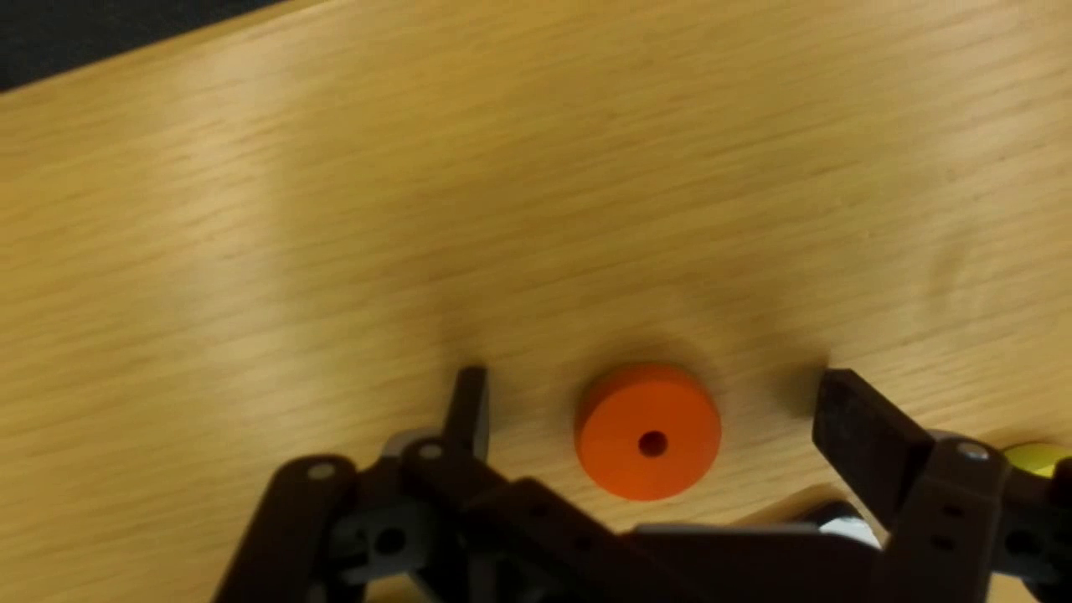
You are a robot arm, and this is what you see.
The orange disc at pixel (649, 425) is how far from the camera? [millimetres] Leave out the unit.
152
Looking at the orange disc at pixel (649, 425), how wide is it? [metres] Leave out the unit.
0.036
